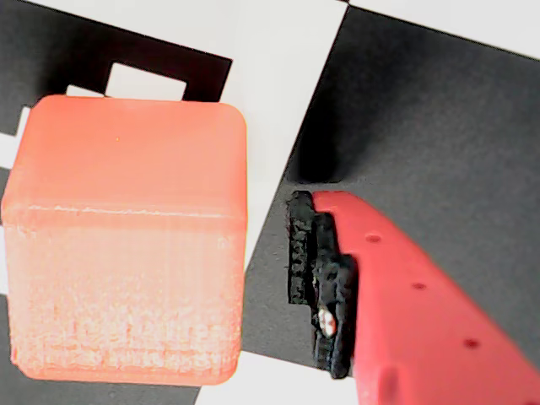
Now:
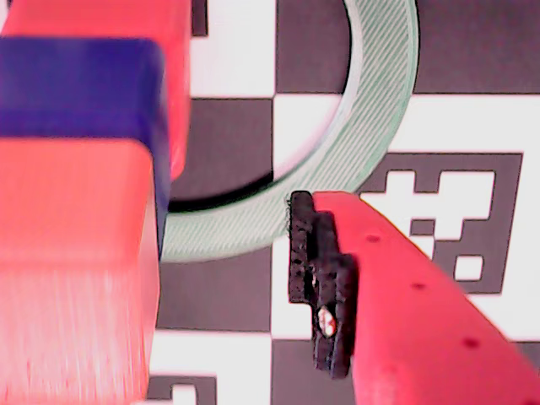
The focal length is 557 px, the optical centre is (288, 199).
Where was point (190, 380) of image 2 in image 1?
out of view
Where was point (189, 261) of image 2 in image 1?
out of view
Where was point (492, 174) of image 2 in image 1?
out of view
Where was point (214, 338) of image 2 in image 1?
out of view
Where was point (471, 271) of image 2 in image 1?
out of view
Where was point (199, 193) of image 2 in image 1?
out of view
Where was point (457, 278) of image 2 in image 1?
out of view
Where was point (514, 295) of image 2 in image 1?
out of view
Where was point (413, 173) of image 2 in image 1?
out of view
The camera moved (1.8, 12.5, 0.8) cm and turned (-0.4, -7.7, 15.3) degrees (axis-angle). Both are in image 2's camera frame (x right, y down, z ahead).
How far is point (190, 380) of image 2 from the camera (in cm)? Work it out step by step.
Match in image 1: out of view, so can't triangulate
Depth by eye ≈ 12.2 cm
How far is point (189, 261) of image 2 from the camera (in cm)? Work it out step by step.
Match in image 1: out of view, so can't triangulate
Depth by eye ≈ 10.9 cm
